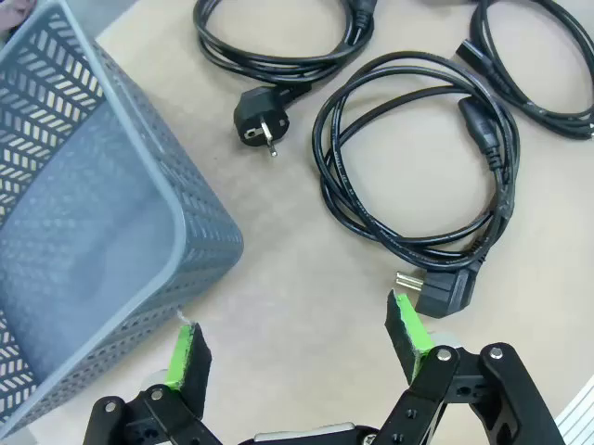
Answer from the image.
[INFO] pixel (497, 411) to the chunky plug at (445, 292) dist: 12.9 cm
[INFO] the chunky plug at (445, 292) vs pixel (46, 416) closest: the chunky plug at (445, 292)
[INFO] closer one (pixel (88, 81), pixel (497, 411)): pixel (497, 411)
